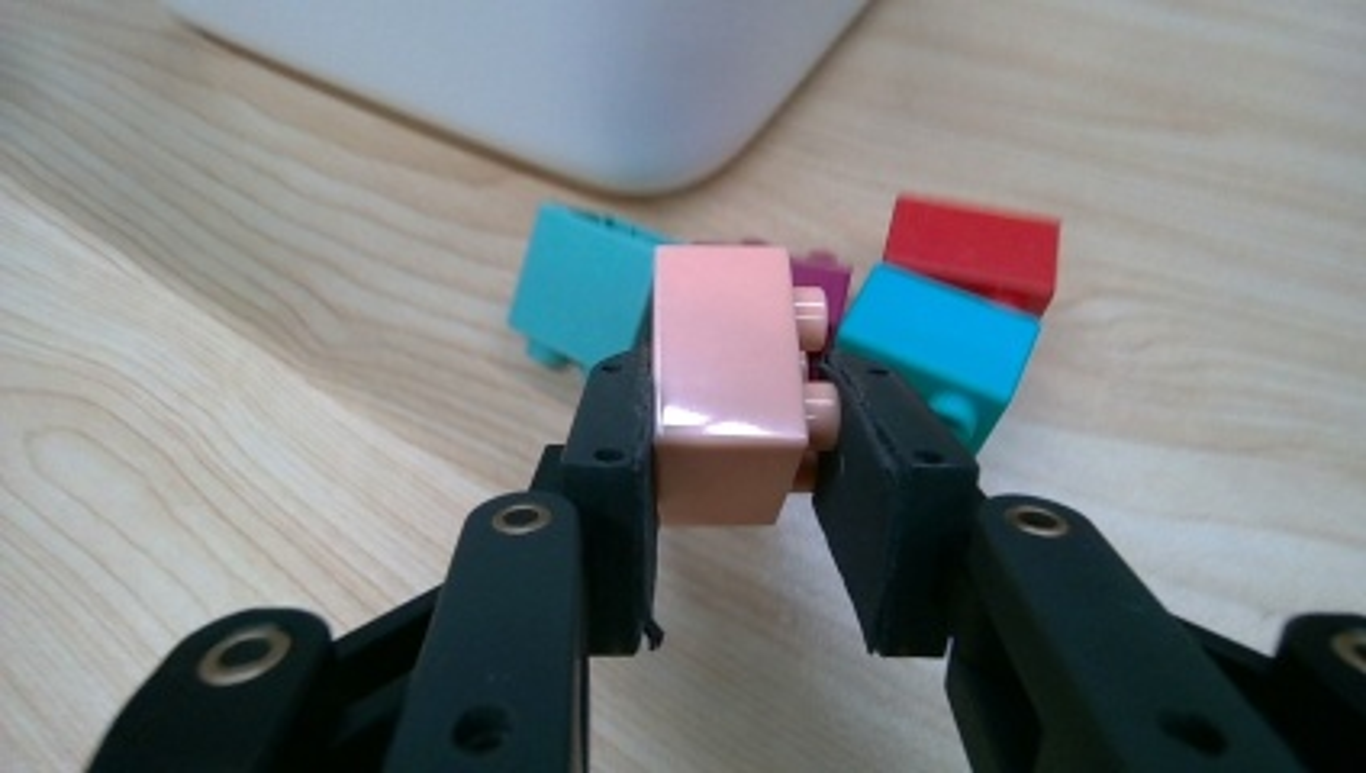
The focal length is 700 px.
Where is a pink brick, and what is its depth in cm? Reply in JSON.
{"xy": [729, 378], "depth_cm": 9.0}
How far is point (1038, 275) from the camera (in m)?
0.13
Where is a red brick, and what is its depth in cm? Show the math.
Position in the image: (974, 246)
Edge pixels: (886, 240), (1054, 268)
Size in pixels = sqrt((1054 - 886)^2 + (268 - 240)^2) = 170 px
True size: about 3.1 cm
Depth = focal length * true size / size in pixels = 700 * 3.1 / 170 = 12.8 cm
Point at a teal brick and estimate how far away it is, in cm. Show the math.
Position in the image: (581, 288)
Edge pixels: (563, 360), (602, 218)
Size in pixels = sqrt((602 - 563)^2 + (360 - 218)^2) = 147 px
True size: about 3.1 cm
Depth = focal length * true size / size in pixels = 700 * 3.1 / 147 = 14.8 cm
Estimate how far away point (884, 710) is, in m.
0.12
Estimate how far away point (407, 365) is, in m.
0.17
